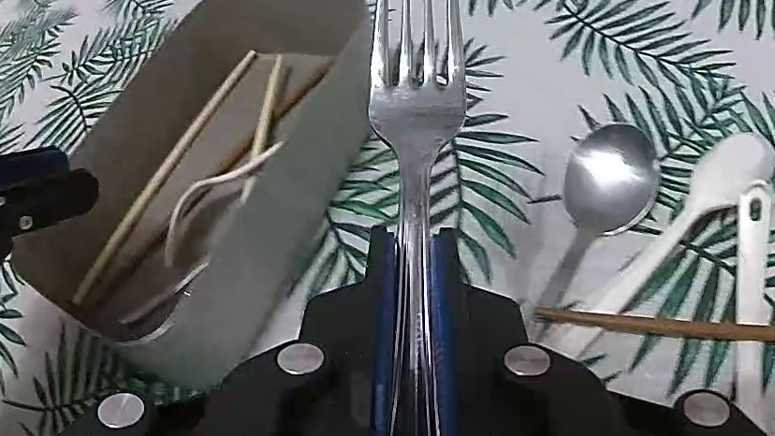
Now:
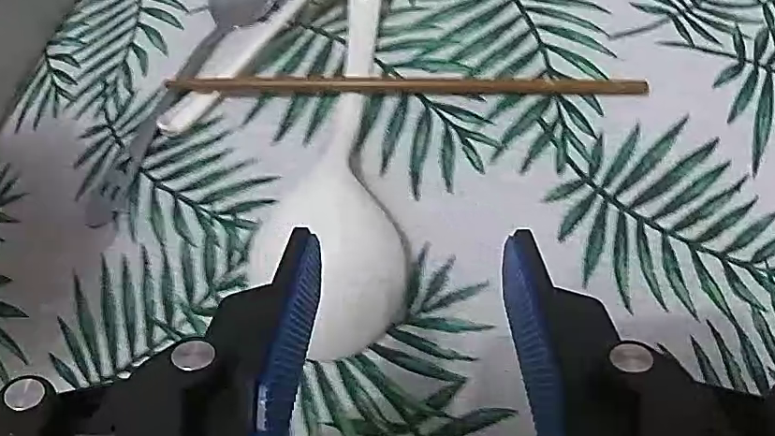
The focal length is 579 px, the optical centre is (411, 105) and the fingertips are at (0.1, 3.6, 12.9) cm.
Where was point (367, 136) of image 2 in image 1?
[766, 390]
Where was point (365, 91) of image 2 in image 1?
[763, 338]
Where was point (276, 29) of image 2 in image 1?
[664, 253]
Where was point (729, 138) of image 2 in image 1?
out of view
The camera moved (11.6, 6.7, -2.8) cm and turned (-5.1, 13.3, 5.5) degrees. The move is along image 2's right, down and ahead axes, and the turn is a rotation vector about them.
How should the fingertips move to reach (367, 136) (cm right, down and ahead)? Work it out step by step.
In image 1: (766, 390)
Lens distortion: too large to triangulate
Depth ≈ 23.0 cm
Right of the camera = (x - centre x) * depth / focal length = (367 - 411) * 23.0 / 579 = -1.7 cm
Down from the camera = (y - centre y) * depth / focal length = (136 - 105) * 23.0 / 579 = 1.2 cm
From the fingertips = (right, down, depth) - fingertips = (-1.7, 1.2, 23.0) - (0.1, 3.6, 12.9) = (-1.8, -2.4, 10.1) cm
Between the fingers? no
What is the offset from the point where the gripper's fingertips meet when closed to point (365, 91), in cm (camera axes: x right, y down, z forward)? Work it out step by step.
In image 1: (763, 338)
Lens distortion: too large to triangulate
Depth ≈ 24.2 cm
Right of the camera = (x - centre x) * depth / focal length = (365 - 411) * 24.2 / 579 = -1.9 cm
Down from the camera = (y - centre y) * depth / focal length = (91 - 105) * 24.2 / 579 = -0.6 cm
From the fingertips = (right, down, depth) - fingertips = (-1.9, -0.6, 24.2) - (0.1, 3.6, 12.9) = (-2.0, -4.2, 11.3) cm
Between the fingers? no
